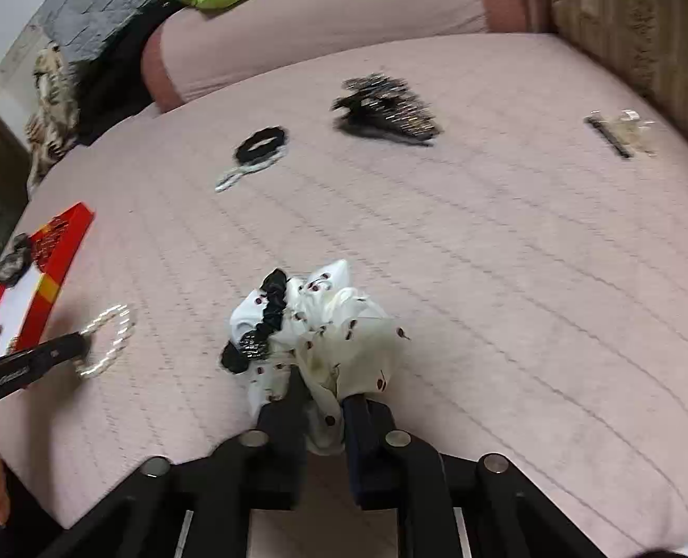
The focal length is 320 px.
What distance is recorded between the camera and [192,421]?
0.154 metres

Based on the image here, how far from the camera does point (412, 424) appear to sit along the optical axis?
0.130m

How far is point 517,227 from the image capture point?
17.2 centimetres

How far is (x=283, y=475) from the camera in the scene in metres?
0.064

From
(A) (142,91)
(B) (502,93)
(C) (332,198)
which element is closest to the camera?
(C) (332,198)

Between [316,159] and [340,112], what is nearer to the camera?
[316,159]

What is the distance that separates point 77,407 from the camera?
0.174m

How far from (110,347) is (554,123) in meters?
0.424

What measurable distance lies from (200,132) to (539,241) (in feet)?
1.380

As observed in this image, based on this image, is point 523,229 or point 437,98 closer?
point 523,229

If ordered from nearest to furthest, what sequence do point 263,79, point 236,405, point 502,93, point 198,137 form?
point 236,405 < point 502,93 < point 198,137 < point 263,79

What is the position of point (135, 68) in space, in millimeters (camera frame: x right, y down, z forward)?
(-472, -506, 511)

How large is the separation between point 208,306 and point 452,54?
17.11 inches

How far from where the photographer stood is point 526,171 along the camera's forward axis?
195mm

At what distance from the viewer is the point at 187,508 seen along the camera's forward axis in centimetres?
5.7

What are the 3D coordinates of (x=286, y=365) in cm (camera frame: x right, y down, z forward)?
(-2.1, 3.2, 11.4)

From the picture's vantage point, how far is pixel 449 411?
12.9 centimetres

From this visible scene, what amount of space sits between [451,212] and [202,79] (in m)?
0.596

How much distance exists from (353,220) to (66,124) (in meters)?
0.997

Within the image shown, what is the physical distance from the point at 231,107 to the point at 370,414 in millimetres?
464

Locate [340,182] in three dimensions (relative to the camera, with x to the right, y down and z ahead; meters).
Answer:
(-0.002, -0.074, 0.239)

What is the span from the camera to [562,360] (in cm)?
12.3

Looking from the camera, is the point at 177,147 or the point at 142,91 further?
the point at 142,91
